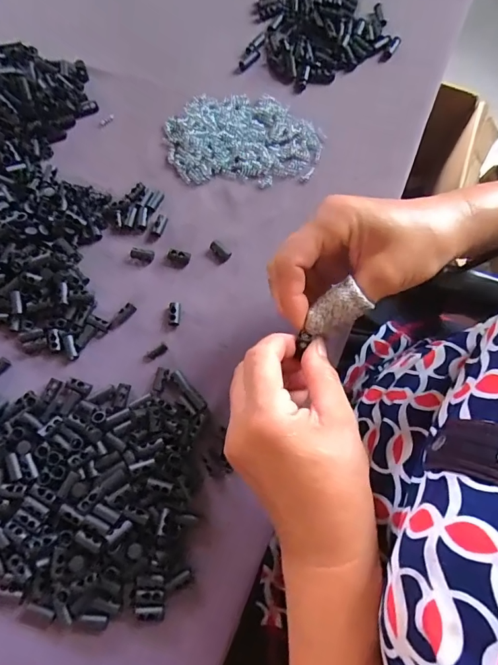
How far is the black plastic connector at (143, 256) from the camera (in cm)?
34.8
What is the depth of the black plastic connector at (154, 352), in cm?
32.4
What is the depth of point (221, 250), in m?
0.347
